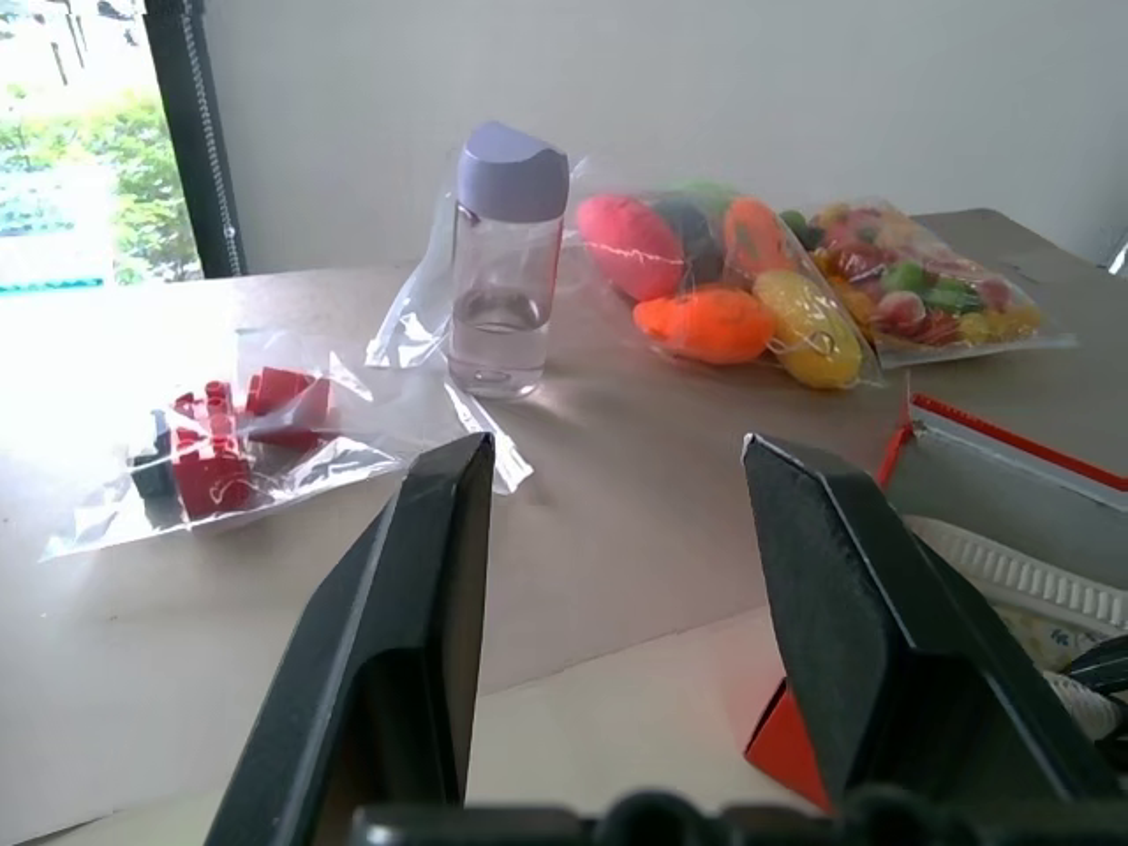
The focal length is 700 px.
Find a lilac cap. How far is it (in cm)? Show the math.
Location: (512, 175)
Edges: (461, 162), (568, 189)
Apparent span = sqrt((568 - 461)^2 + (189 - 162)^2) = 110 px
True span ≈ 5.2 cm
Depth = focal length * true span / apparent span = 700 * 5.2 / 110 = 33.1 cm
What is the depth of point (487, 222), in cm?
32.9
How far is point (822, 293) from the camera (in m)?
0.44
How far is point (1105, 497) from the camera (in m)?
0.27
